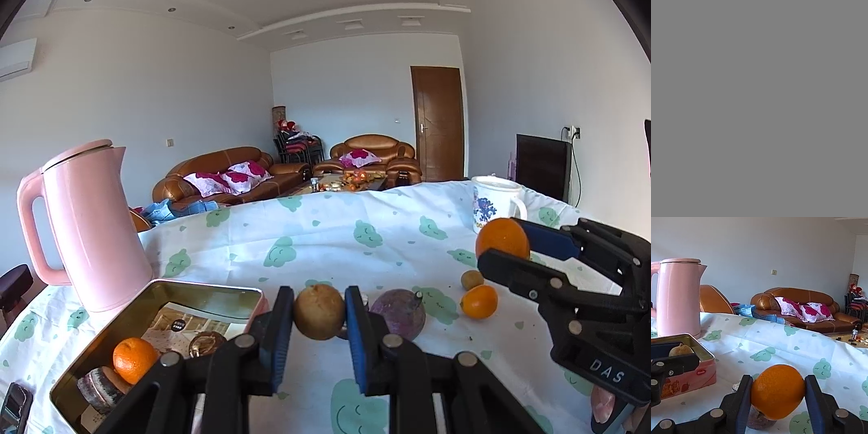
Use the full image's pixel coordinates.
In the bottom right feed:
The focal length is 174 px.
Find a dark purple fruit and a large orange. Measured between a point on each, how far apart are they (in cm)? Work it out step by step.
Dark purple fruit: at (760, 420), depth ≈ 18.9 cm
Large orange: at (777, 390), depth ≈ 10.4 cm
Offset in the image plane ≈ 7.0 cm
Depth offset = 18.9 − 10.4 = 8.5 cm
Total distance = √(offset in the image plane² + depth offset²) = √(7.0² + 8.5²) = 11.0 cm
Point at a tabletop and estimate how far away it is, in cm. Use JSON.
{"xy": [832, 355], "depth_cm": 40.2}
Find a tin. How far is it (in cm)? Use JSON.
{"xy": [696, 375], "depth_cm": 25.3}
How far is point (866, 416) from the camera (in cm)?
23.9
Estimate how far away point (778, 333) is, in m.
0.47
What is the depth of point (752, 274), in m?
2.75
